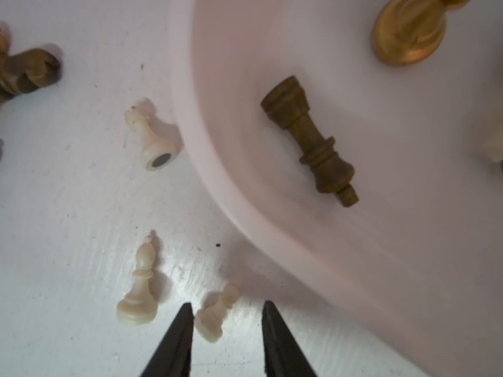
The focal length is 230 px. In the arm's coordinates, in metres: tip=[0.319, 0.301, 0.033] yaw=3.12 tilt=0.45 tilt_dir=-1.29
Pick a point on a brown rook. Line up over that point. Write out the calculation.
Brown rook: pixel (306, 138)
Going straight down, the gripper lands at: (237, 284)
Offset right in the image ≈ 0.031 m
Offset up in the image ≈ 0.069 m
Image right, in the arm's axes = (cos(yaw), sin(yaw)) = (cos(3.12), sin(3.12)) = (-1.000, 0.022)
Image up, in the arm's axes = (-sin(yaw), cos(yaw)) = (-0.022, -1.000)
Move = offset right · image right + offset up · image up = 0.031 · (-1.000, 0.022) + 0.069 · (-0.022, -1.000) = (-0.033, -0.068) m
Target = tip + move = (0.319, 0.301) + (-0.033, -0.068) = (0.286, 0.233) m
Length of the move = √((-0.033)² + (-0.068)²) = 0.076 m
Lined up before moving (within 0.02 m)? 0.076 ≥ 0.02, so no
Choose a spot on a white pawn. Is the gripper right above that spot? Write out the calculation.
White pawn: pixel (213, 316)
Going straight down, the gripper lands at: (237, 284)
Offset right in the image ≈ -0.013 m
Offset up in the image ≈ -0.017 m
Image right, in the arm's axes = (cos(yaw), sin(yaw)) = (cos(3.12), sin(3.12)) = (-1.000, 0.022)
Image up, in the arm's axes = (-sin(yaw), cos(yaw)) = (-0.022, -1.000)
Move = offset right · image right + offset up · image up = -0.013 · (-1.000, 0.022) + (-0.017) · (-0.022, -1.000) = (0.013, 0.017) m
Target = tip + move = (0.319, 0.301) + (0.013, 0.017) = (0.332, 0.318) m
Length of the move = √(0.013² + 0.017²) = 0.021 m
Lined up (within 0.02 m)? 0.021 ≥ 0.02, so no
